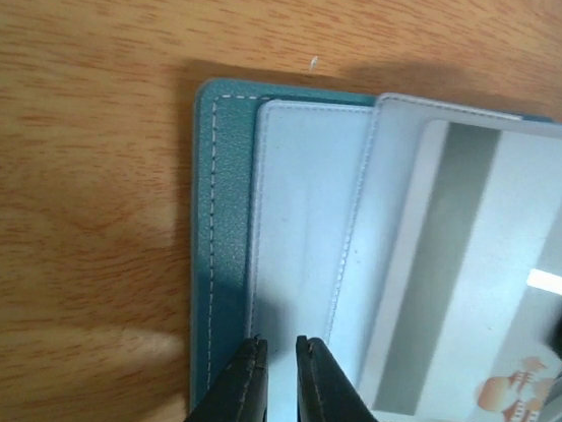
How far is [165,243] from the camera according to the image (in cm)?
8.5

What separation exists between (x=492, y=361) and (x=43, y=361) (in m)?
0.111

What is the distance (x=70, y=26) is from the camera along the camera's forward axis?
6.8 centimetres

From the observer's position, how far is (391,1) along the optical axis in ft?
0.353

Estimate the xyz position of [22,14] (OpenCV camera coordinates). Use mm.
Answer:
(-42, -32, 64)

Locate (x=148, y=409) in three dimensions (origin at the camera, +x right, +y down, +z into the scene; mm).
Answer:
(-30, 46, 90)

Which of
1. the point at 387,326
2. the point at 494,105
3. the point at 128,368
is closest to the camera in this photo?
the point at 128,368

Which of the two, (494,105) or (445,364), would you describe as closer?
(445,364)

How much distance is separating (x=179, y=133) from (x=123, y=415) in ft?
0.207

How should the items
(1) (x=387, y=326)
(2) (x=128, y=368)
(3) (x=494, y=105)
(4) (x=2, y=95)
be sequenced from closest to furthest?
1. (4) (x=2, y=95)
2. (2) (x=128, y=368)
3. (1) (x=387, y=326)
4. (3) (x=494, y=105)

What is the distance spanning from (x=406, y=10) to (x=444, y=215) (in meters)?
0.058

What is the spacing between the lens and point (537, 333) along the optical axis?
0.106 m

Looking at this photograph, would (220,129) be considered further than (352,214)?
No

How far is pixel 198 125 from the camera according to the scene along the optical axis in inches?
3.11

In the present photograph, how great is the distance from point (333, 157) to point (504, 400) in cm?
8.8

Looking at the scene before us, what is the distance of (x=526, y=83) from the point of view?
0.505 ft

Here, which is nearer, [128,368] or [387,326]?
[128,368]

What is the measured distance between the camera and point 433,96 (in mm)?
124

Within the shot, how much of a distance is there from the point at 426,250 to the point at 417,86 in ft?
0.166

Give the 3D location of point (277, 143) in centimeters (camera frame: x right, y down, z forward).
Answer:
(-0.1, -1.4, 8.5)

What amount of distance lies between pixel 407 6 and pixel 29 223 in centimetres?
10.7

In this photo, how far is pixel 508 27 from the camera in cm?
14.0

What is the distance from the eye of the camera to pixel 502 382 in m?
0.112
